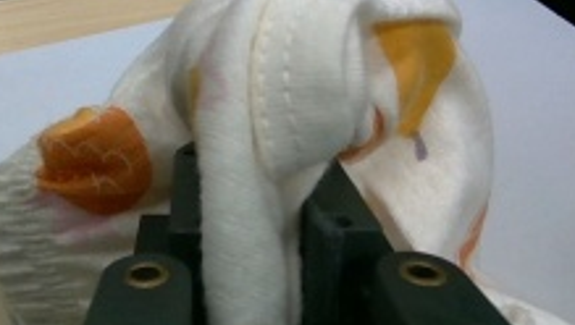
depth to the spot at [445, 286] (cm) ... 7.2
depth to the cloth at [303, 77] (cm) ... 8.5
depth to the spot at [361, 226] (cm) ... 8.0
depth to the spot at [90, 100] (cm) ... 38.8
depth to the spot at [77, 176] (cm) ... 11.1
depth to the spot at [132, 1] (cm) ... 51.6
